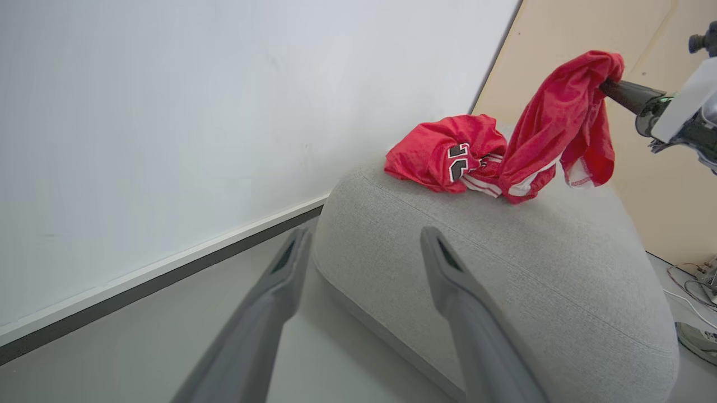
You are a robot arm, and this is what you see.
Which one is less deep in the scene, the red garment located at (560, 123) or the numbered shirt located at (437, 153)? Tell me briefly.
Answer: The red garment is closer to the camera.
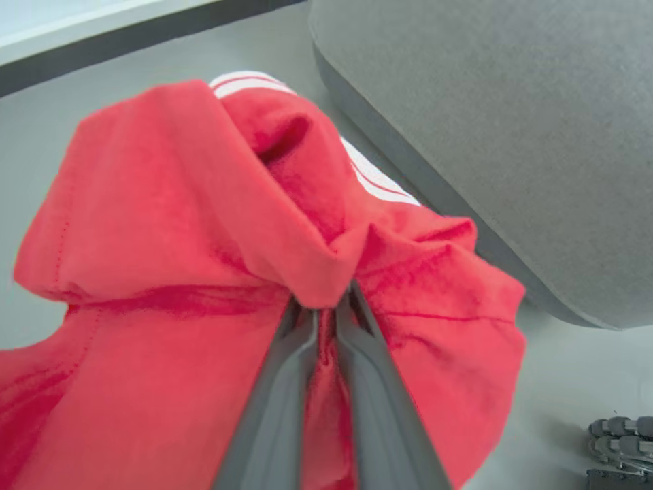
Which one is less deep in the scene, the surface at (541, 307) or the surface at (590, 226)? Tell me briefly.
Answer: The surface at (590, 226) is closer to the camera.
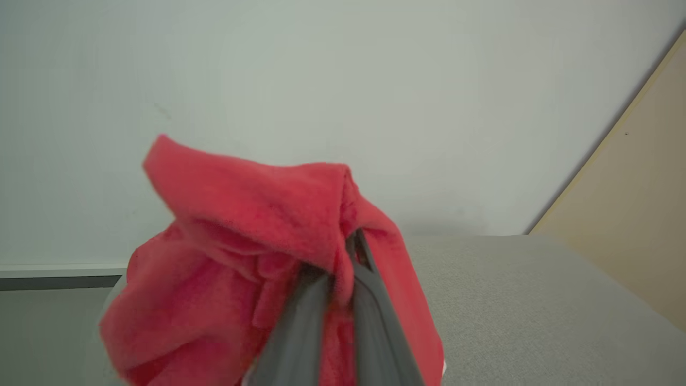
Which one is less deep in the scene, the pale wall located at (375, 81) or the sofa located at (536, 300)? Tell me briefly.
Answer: The sofa is closer to the camera.
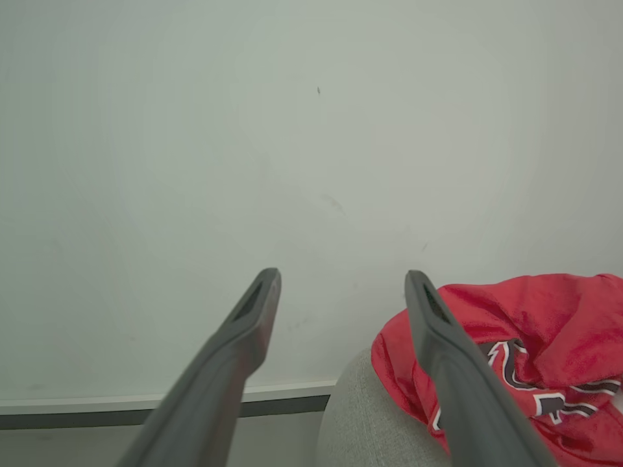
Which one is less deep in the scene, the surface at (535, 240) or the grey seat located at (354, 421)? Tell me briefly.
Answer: The grey seat located at (354, 421) is closer to the camera.
